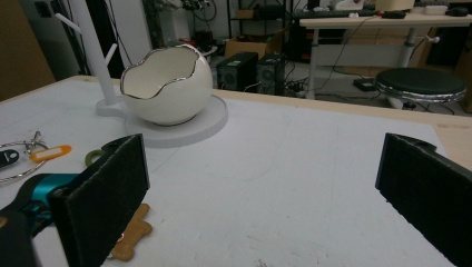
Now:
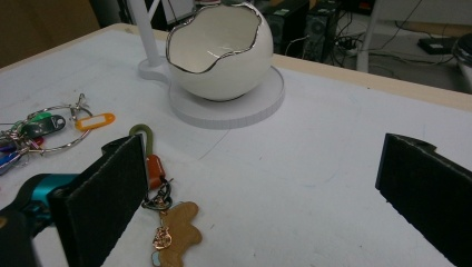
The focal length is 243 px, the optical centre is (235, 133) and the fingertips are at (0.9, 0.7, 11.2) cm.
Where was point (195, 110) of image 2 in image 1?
[148, 134]
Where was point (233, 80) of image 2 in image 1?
[179, 104]
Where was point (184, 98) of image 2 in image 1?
[138, 126]
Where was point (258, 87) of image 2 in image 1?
[204, 111]
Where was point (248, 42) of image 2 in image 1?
[189, 72]
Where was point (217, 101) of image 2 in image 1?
[168, 126]
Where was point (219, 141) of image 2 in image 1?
[171, 157]
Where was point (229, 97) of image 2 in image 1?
[178, 120]
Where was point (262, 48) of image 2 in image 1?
[201, 78]
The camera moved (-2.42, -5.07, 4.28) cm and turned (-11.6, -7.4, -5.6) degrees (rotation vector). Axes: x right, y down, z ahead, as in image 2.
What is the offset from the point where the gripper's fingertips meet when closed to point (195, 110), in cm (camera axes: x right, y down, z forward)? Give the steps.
Match in image 1: (148, 134)
Lens distortion: small
Without the rotation = (148, 134) rotated by (11.6, 7.4, 5.6) degrees = (183, 78)
Shift in y = 78 - 110 = -32 px
Pixels from centre = 78 - 133 = -55 px
Depth = (focal length · move down - pixels from centre · move ahead) / shift = (243 · (-5.07) - (-55) · 4.28) / (-32) = (-1232.01 - (-235.4)) / (-32) = -996.61 / (-32) = 31.1 cm
Right of the camera = (x - centre x) · depth / focal length = (195 - 235) · 31.1 / 243 = -5.1 cm
Down from the camera = (y - centre y) · depth / focal length = (110 - 133) · 31.1 / 243 = -2.9 cm
From the fingertips = (right, down, depth) - fingertips = (-5.1, -2.9, 31.1) - (0.9, 0.7, 11.2) = (-6.0, -3.6, 19.9) cm
If I closed now, would that point be between the fingertips? no
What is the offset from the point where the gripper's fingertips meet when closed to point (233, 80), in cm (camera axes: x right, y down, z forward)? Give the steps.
Match in image 1: (179, 104)
Lens distortion: small
Without the rotation = (179, 104) rotated by (11.6, 7.4, 5.6) degrees = (215, 49)
Shift in y = 49 - 80 = -31 px
Pixels from centre = 49 - 133 = -84 px
Depth = (focal length · move down - pixels from centre · move ahead) / shift = (243 · (-5.07) - (-84) · 4.28) / (-31) = (-1232.01 - (-359.52)) / (-31) = -872.49 / (-31) = 28.1 cm
Right of the camera = (x - centre x) · depth / focal length = (233 - 235) · 28.1 / 243 = -0.2 cm
Down from the camera = (y - centre y) · depth / focal length = (80 - 133) · 28.1 / 243 = -6.1 cm
From the fingertips = (right, down, depth) - fingertips = (-0.2, -6.1, 28.1) - (0.9, 0.7, 11.2) = (-1.1, -6.8, 16.9) cm
If I closed now, would that point be between the fingertips? no
